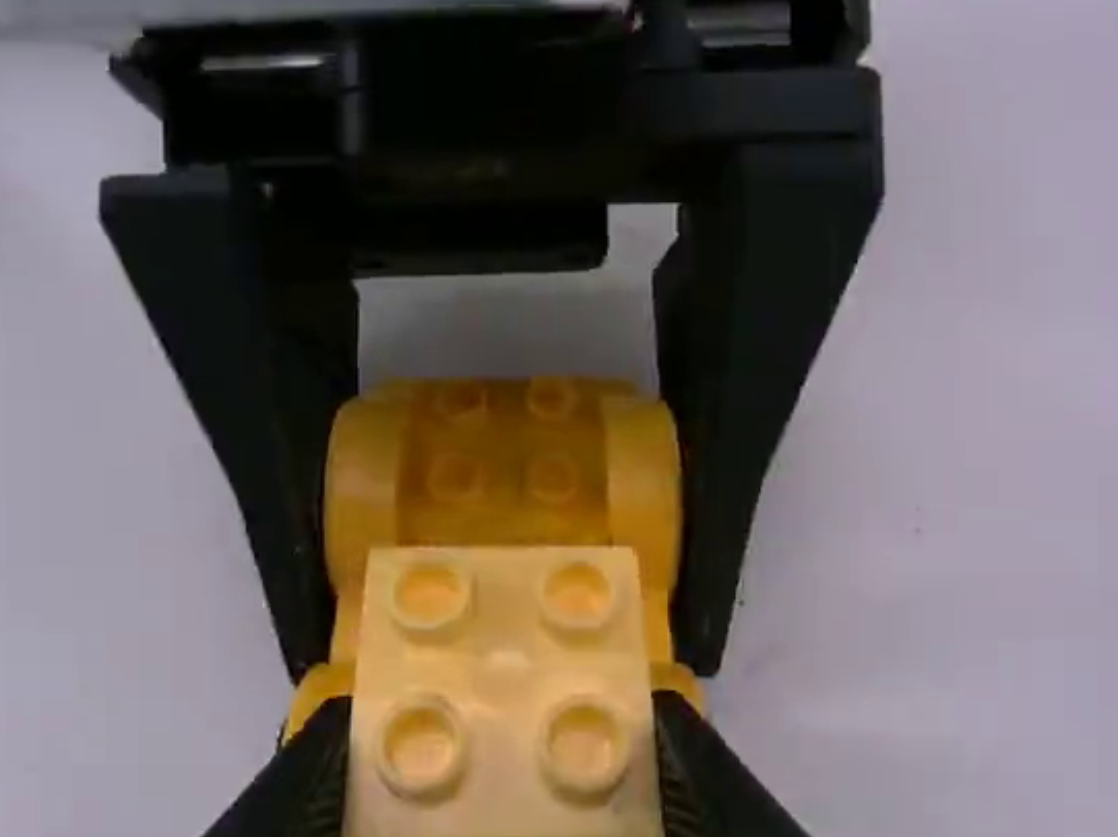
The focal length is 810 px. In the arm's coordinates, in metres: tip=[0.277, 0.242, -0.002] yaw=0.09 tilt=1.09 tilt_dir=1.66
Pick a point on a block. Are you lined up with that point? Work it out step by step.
Block: pixel (505, 819)
Where the gripper would land if lowered vertically: (510, 740)
Error right in the image ≈ -0.001 m
Error up in the image ≈ -0.010 m
Image right, in the arm's axes = (cos(yaw), sin(yaw)) = (cos(0.09), sin(0.09)) = (0.996, 0.090)
Image up, in the arm's axes = (-sin(yaw), cos(yaw)) = (-0.090, 0.996)
Move = error right · image right + error up · image up = -0.001 · (0.996, 0.090) + (-0.010) · (-0.090, 0.996) = (0.000, -0.010) m
Goal = tip + move = (0.277, 0.242) + (0.000, -0.010) = (0.277, 0.232) m
Distance to move = √(0.000² + (-0.010)²) = 0.010 m
Lined up (within 0.02 m)? 0.010 < 0.02, so yes
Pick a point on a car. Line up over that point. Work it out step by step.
Car: pixel (509, 480)
Where the gripper would land if lowered vertically: (510, 740)
Error right in the image ≈ 0.000 m
Error up in the image ≈ 0.043 m
Image right, in the arm's axes = (cos(yaw), sin(yaw)) = (cos(0.09), sin(0.09)) = (0.996, 0.090)
Image up, in the arm's axes = (-sin(yaw), cos(yaw)) = (-0.090, 0.996)
Move = error right · image right + error up · image up = 0.000 · (0.996, 0.090) + 0.043 · (-0.090, 0.996) = (-0.004, 0.043) m
Goal = tip + move = (0.277, 0.242) + (-0.004, 0.043) = (0.273, 0.285) m
Distance to move = √((-0.004)² + 0.043²) = 0.043 m
Already lined up (within 0.02 m)? 0.043 ≥ 0.02, so no
